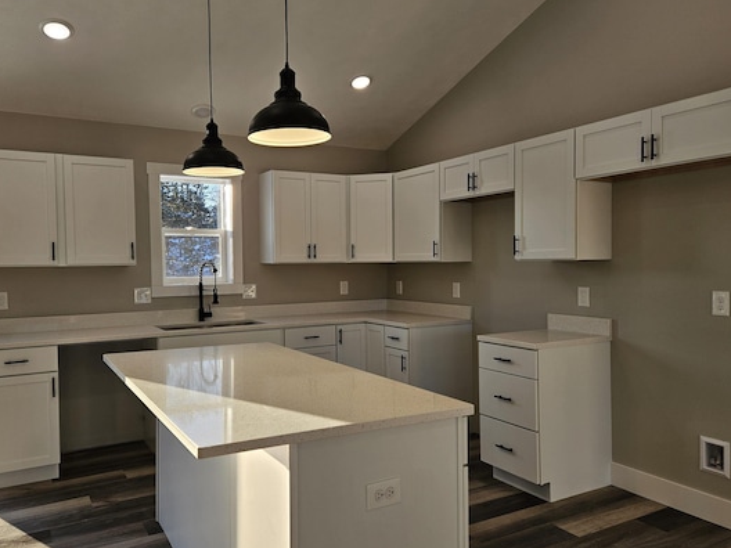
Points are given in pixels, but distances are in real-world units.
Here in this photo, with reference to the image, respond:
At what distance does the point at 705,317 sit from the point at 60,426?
4157 mm

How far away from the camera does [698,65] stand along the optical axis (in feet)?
10.2

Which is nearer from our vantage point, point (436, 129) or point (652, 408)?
point (652, 408)

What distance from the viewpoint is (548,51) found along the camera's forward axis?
3.95 meters

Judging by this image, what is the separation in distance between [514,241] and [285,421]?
2.53 meters

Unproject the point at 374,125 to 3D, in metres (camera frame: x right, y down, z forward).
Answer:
(0.08, -1.29, 5.21)

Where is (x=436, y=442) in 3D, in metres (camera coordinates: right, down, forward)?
(0.23, 0.54, 1.94)

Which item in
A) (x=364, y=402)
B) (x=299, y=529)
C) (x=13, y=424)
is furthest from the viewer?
(x=13, y=424)

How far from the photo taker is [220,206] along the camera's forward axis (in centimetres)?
491

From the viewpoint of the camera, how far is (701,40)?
3.10 metres

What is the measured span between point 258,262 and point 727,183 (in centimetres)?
338

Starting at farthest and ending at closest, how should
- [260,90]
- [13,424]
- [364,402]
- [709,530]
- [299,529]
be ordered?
[260,90] → [13,424] → [709,530] → [364,402] → [299,529]

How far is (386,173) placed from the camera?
17.4 feet

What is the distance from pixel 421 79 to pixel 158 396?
3397 millimetres

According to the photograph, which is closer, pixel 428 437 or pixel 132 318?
pixel 428 437

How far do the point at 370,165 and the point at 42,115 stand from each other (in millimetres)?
2756

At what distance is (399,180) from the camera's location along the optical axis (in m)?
4.95

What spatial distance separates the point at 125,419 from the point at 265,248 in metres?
1.72

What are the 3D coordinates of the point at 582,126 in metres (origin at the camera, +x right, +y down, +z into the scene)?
(1.21, -0.82, 3.38)

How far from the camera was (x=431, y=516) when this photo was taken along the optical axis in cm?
193

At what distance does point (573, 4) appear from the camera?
3.76 meters

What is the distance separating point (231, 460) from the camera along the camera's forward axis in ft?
6.82

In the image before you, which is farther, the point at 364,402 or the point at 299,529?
the point at 364,402
